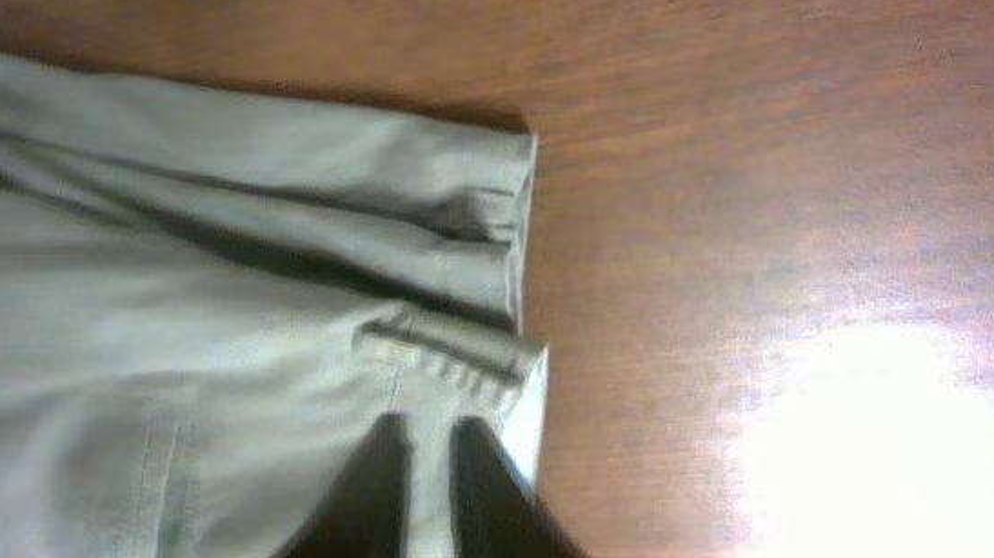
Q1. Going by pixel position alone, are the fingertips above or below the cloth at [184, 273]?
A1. Below.

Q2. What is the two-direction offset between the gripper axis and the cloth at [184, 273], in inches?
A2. Left: 3.4 inches, down: 1.1 inches.

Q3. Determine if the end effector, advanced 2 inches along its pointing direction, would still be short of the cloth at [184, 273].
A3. Yes.

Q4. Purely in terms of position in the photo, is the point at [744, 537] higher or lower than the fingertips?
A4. Lower.

